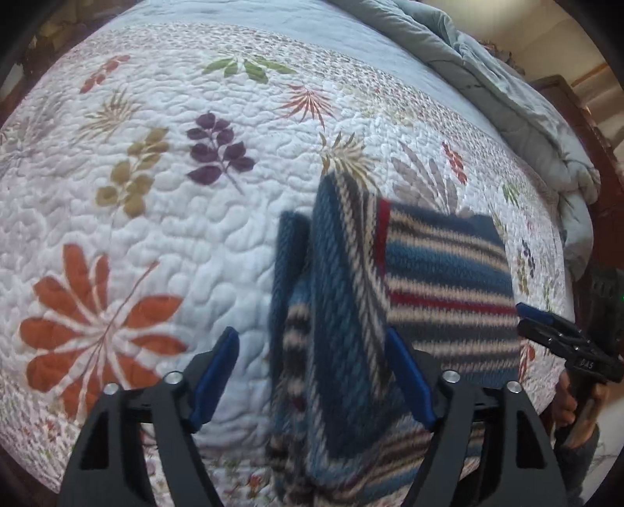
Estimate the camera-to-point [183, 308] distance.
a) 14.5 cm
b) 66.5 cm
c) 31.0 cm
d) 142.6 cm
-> a)
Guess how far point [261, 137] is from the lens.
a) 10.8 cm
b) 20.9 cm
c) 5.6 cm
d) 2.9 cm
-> b)
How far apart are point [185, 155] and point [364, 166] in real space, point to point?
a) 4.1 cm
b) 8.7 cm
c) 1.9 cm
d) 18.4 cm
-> d)
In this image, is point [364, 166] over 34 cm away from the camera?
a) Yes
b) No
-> b)
